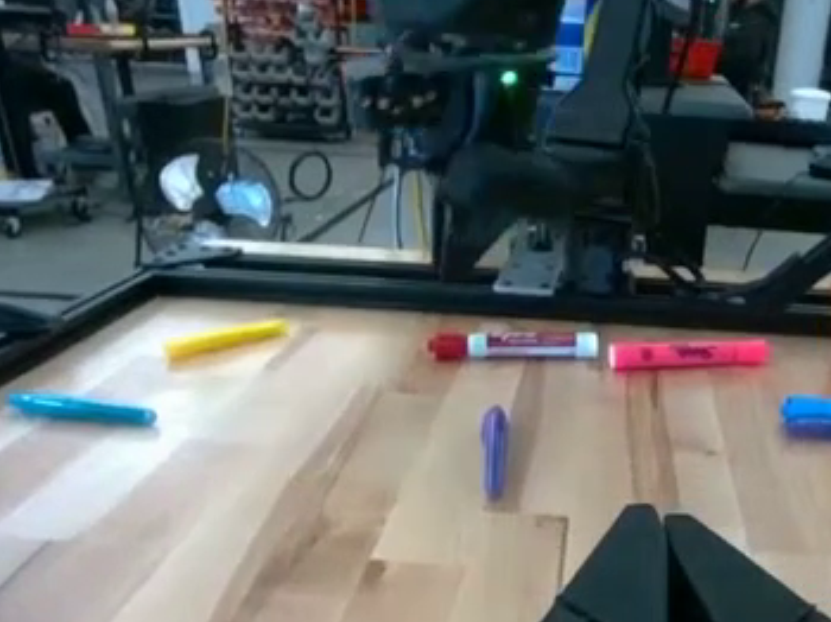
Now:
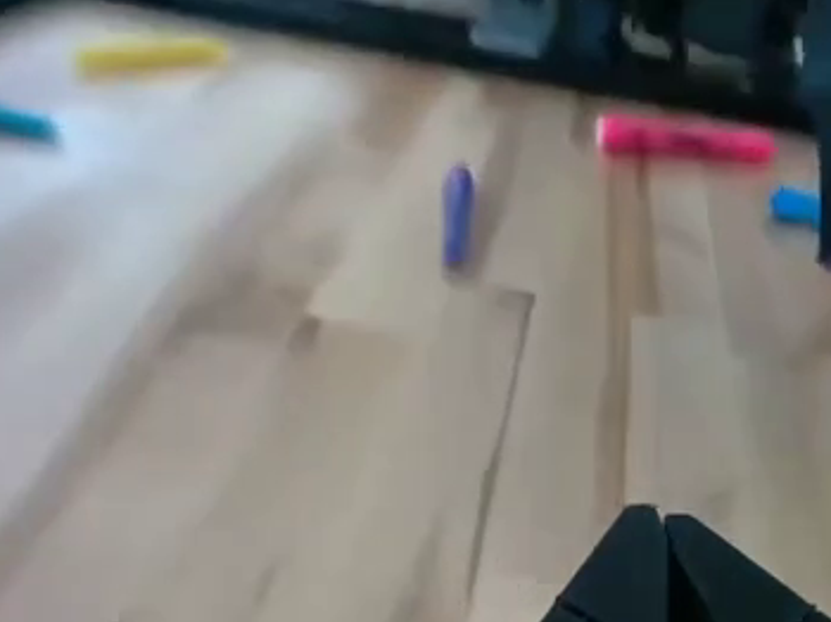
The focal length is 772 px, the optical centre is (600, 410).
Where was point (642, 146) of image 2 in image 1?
[652, 365]
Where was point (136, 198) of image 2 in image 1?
[219, 468]
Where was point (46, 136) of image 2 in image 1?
[147, 421]
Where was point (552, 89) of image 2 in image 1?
[569, 324]
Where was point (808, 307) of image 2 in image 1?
[820, 496]
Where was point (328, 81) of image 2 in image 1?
[375, 342]
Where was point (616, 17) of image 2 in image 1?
[618, 257]
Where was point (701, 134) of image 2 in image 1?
[704, 347]
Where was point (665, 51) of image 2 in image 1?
[664, 276]
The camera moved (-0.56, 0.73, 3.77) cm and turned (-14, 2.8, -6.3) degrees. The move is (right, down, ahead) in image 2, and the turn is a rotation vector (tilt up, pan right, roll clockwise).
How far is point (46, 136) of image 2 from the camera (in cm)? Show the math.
In image 1: (147, 421)
Lens distortion: too large to triangulate
Estimated depth: about 36.1 cm
